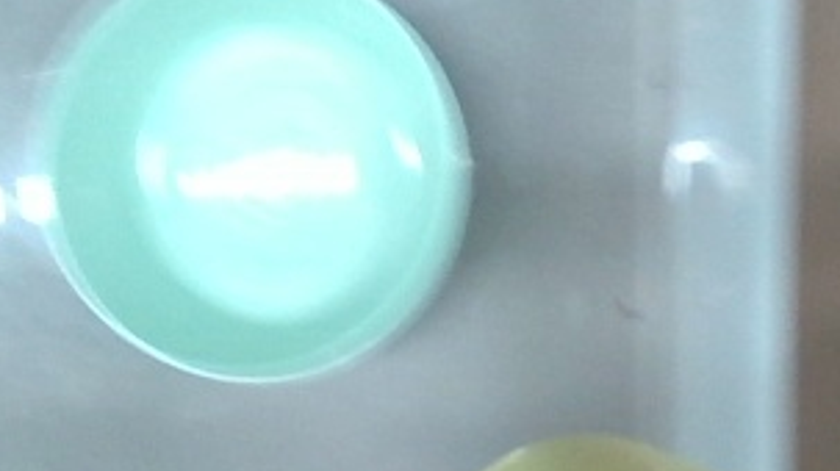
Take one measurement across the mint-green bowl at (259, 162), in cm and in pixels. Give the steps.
Physical span ≈ 12.8 cm
Edge pixels: (52, 187), (466, 148)
Span in the image = sqrt((466 - 52)^2 + (187 - 148)^2) = 416 px
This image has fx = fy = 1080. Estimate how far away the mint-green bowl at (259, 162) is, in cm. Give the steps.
Distance from the camera = focal length * physical span / span in the image = 1080 * 12.8 / 416 = 33.2 cm
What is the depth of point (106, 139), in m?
0.342
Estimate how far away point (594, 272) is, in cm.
35.0
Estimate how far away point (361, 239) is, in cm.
35.0
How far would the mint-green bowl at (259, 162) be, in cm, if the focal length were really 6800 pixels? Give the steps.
Distance from the camera = focal length * physical span / span in the image = 6800 * 12.8 / 416 = 209.2 cm
